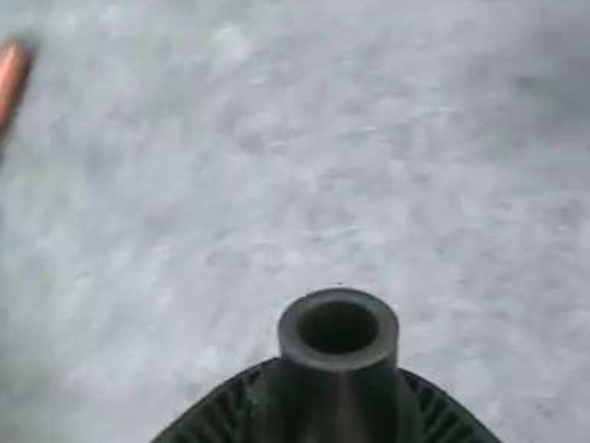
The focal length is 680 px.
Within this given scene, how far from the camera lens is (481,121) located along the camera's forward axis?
0.218 meters

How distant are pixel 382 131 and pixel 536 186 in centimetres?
5.3

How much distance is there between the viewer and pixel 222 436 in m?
0.108

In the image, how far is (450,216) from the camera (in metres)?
0.223

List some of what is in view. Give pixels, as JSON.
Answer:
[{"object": "black sleeve", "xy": [338, 349]}]

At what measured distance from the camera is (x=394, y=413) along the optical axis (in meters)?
0.119

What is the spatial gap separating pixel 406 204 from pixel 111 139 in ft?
0.330

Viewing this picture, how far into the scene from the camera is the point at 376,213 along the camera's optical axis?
228 mm

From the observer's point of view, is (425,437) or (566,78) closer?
(425,437)

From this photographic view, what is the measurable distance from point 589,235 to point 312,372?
14.4 centimetres

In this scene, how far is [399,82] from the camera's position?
0.221 m

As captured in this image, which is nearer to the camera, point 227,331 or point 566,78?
point 566,78

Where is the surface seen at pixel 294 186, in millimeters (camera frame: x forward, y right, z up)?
(232, 0, 12)

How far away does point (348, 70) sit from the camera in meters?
0.224

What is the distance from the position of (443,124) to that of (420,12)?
0.035m

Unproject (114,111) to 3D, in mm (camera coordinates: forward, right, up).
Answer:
(240, -59, 36)

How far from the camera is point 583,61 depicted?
0.210 m

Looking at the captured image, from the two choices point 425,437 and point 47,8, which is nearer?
point 425,437
